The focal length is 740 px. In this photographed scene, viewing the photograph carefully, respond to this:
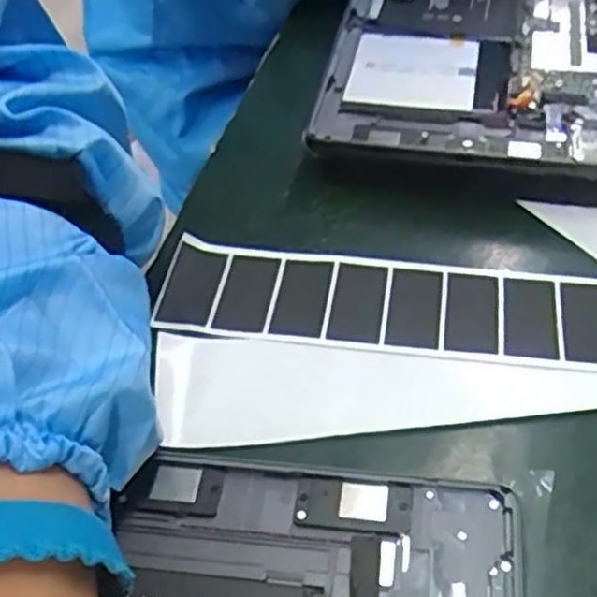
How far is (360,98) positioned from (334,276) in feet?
0.388

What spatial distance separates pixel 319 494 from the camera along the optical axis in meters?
0.255

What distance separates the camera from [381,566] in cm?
23.7

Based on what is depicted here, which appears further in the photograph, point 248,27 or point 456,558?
point 248,27

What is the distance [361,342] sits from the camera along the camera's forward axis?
0.334 meters

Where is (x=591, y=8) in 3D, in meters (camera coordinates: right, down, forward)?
(0.187, -0.182, 0.481)

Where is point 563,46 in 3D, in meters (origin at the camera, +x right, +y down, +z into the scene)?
(0.159, -0.149, 0.452)

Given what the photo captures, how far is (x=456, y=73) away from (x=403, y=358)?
0.637 feet

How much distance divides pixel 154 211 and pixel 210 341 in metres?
0.063

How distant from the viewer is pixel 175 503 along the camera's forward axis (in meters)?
0.256

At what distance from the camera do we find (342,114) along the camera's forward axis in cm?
41.9

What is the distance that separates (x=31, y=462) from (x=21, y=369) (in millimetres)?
28

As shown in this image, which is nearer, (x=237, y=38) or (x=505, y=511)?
(x=505, y=511)

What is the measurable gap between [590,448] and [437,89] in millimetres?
234

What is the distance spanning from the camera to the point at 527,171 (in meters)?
0.381

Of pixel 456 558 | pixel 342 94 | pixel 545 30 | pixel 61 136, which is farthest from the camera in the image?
pixel 545 30

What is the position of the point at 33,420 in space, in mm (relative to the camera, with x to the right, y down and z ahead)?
(-75, 35, 212)

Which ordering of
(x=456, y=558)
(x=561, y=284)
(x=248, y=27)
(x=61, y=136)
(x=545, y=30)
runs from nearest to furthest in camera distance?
1. (x=456, y=558)
2. (x=61, y=136)
3. (x=561, y=284)
4. (x=545, y=30)
5. (x=248, y=27)

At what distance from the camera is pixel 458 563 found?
0.234 meters

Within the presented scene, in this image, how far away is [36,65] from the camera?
0.298 m

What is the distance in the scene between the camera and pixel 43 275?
238 millimetres

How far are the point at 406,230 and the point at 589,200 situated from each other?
96mm

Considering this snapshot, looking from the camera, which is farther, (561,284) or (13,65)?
(561,284)
